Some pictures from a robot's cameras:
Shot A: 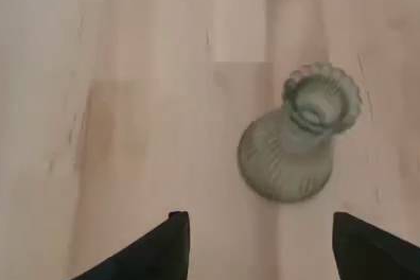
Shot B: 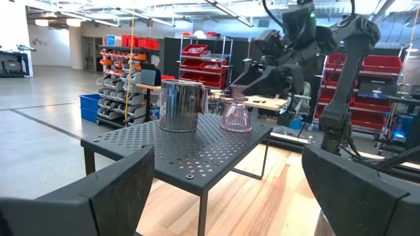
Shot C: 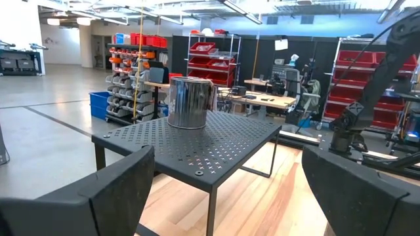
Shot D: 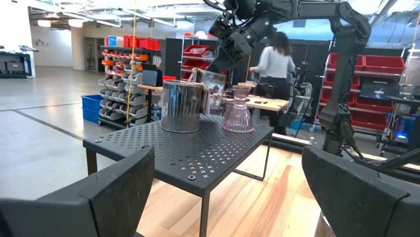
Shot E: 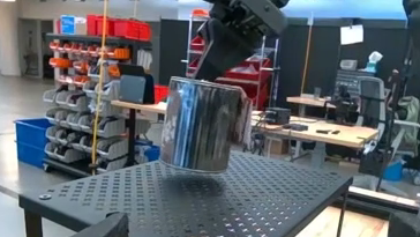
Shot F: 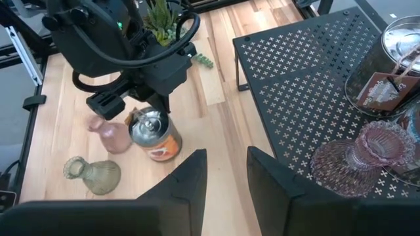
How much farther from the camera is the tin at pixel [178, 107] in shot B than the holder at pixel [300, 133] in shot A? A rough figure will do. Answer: 8 in
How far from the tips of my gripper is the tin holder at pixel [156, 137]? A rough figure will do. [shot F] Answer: 10 in
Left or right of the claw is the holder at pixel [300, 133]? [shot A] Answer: right
